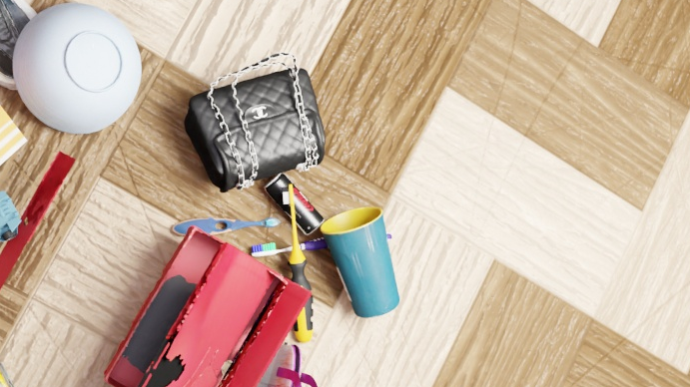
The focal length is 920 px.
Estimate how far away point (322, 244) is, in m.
1.140
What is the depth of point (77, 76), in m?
1.000
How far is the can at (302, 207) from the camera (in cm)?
113.2
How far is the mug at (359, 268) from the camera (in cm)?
112.1
